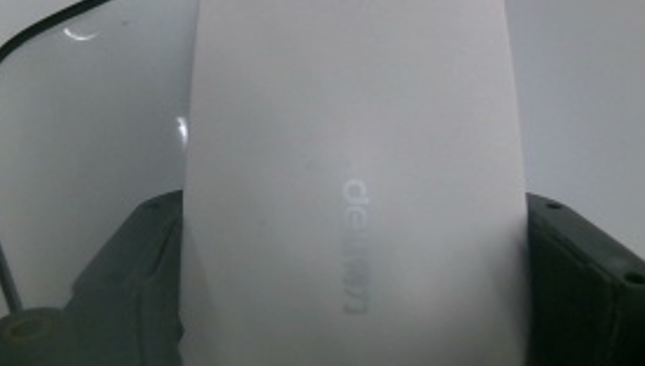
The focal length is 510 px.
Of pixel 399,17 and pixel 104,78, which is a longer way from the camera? Pixel 104,78 is further.
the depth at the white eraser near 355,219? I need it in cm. About 9 centimetres.
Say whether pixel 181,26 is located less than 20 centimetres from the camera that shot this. Yep.
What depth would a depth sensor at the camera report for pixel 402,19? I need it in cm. Maybe 10 centimetres.
